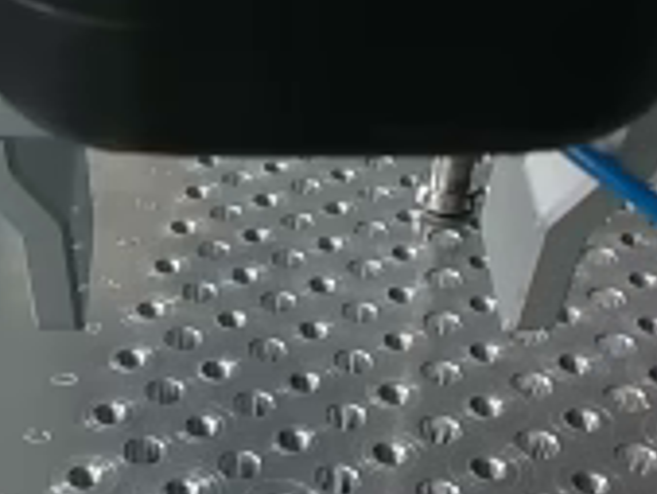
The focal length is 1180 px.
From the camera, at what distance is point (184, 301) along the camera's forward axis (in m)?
0.289

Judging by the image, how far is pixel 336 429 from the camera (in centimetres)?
25.3

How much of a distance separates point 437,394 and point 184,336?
0.060 m

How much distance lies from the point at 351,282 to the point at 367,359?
0.106ft

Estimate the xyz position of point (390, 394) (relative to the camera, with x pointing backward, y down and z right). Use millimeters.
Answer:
(-265, 33, 14)

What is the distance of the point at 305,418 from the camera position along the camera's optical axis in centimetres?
25.6

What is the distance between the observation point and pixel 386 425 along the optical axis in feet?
0.839

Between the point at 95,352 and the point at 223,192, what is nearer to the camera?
the point at 95,352

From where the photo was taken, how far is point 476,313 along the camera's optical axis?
295 mm

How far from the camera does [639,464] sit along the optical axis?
9.94 inches

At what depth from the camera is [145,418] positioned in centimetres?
25.1

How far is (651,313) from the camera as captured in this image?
0.301 metres

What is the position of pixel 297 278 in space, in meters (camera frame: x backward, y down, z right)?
(-0.302, 0.008, -0.008)

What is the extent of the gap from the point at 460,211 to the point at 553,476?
0.105 m

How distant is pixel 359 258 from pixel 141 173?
0.242ft

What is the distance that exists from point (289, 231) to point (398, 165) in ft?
0.172

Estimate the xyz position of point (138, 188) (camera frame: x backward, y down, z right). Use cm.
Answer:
(-33.5, -1.7, -5.4)

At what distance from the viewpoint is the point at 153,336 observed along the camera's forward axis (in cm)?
27.5

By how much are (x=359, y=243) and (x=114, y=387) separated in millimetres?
89
